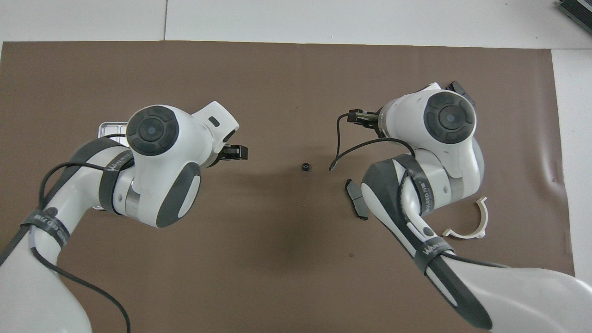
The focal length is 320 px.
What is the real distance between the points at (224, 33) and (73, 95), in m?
0.463
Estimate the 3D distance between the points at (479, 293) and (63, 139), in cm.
103.3
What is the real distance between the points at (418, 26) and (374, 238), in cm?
64.0
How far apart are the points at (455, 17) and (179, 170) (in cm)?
94.2
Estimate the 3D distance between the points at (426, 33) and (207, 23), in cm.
64.9
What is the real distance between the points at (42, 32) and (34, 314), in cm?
95.6
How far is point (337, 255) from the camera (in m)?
0.850
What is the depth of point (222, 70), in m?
0.921
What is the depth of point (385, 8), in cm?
95.9
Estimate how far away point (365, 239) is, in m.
0.855
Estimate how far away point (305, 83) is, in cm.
91.9
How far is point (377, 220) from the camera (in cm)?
85.8
